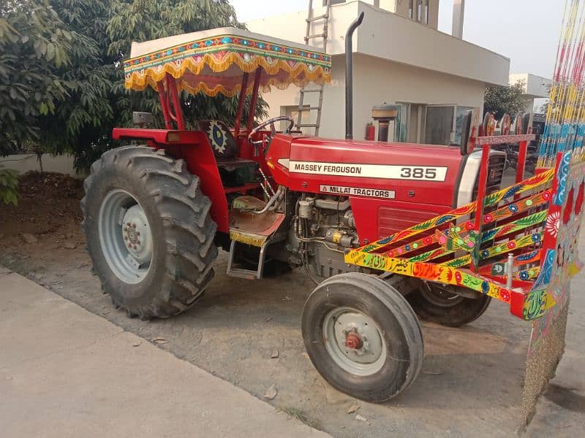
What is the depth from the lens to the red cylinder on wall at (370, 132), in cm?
528.5
